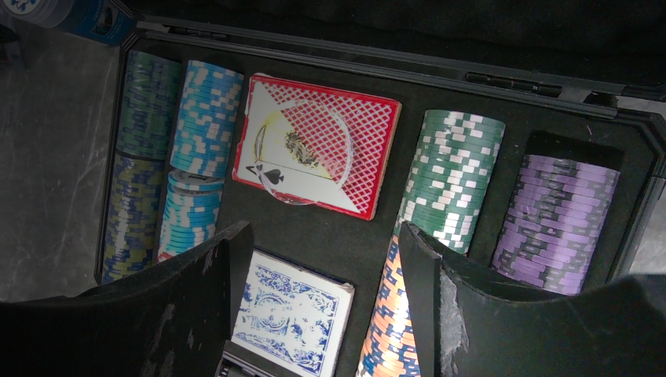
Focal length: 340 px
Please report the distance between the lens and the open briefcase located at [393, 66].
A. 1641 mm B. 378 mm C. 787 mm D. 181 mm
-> D
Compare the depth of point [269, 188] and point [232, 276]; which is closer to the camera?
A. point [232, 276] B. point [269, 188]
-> A
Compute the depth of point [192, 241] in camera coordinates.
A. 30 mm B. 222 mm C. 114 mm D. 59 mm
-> B
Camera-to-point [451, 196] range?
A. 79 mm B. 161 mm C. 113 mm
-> B
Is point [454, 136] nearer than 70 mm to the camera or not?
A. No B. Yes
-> A
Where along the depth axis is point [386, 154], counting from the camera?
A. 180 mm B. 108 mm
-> A
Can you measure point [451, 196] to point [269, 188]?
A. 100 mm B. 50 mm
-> A
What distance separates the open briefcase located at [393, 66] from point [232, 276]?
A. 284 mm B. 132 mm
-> B
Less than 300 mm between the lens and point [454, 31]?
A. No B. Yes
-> B
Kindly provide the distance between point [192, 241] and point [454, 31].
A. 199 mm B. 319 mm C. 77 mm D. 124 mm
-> A
